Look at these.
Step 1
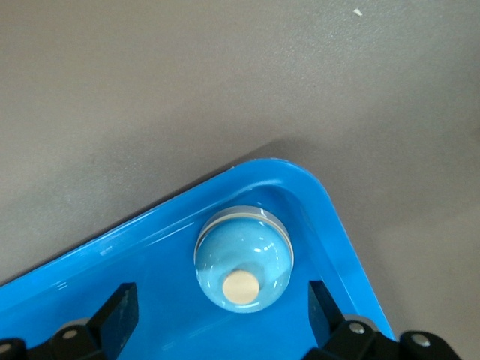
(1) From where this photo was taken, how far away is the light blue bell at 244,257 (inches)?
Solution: 6.4 inches
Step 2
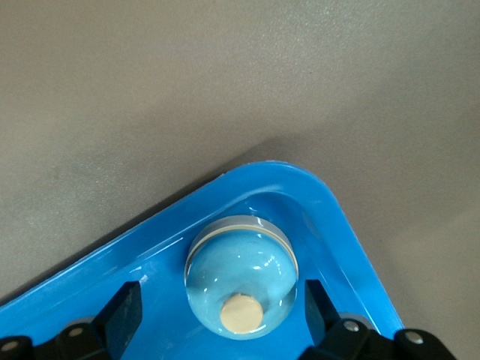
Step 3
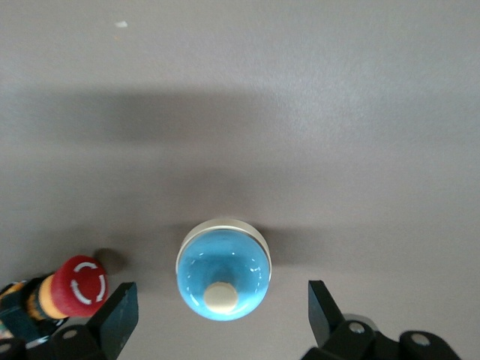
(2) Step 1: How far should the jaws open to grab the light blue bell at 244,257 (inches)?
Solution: 2.4 inches
